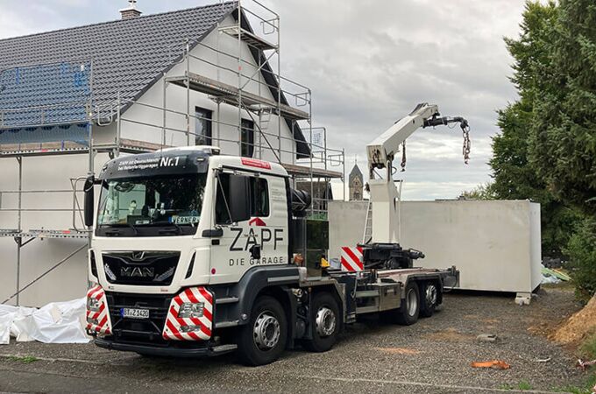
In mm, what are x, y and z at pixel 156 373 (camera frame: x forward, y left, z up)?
(8812, 1997, -2491)

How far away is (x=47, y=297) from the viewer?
1461 centimetres

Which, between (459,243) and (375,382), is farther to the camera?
(459,243)

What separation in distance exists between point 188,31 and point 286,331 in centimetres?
1069

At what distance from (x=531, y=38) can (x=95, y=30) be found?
66.0 ft

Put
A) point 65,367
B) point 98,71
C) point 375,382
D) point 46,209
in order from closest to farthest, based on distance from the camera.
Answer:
point 375,382 < point 65,367 < point 46,209 < point 98,71

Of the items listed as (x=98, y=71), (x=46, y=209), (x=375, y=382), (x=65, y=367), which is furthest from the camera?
(x=98, y=71)

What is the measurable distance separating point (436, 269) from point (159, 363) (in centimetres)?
873

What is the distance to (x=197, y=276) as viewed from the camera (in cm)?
803

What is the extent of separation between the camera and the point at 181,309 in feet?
26.2

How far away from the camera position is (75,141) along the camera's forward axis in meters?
13.0

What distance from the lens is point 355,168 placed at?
5428cm

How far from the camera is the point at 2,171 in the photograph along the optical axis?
603 inches

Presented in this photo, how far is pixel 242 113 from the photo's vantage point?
18672 mm

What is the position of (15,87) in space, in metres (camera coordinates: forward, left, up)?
(15.49, 7.01, 2.71)

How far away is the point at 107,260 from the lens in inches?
341

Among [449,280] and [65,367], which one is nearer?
[65,367]

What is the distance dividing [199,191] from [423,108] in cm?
891

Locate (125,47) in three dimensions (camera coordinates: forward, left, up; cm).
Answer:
(1734, 478, 415)

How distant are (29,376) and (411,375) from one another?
5.30 metres

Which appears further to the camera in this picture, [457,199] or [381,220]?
[457,199]

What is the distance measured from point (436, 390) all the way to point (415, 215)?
11195 millimetres

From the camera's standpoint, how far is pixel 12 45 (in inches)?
796
